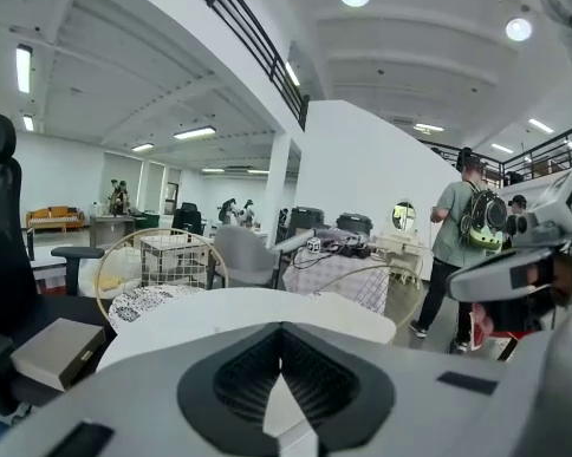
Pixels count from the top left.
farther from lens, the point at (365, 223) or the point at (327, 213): the point at (327, 213)
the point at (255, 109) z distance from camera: 2.3 m
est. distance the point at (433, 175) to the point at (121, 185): 7.2 m
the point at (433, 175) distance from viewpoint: 3.0 m
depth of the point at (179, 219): 3.1 m
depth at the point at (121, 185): 3.4 m
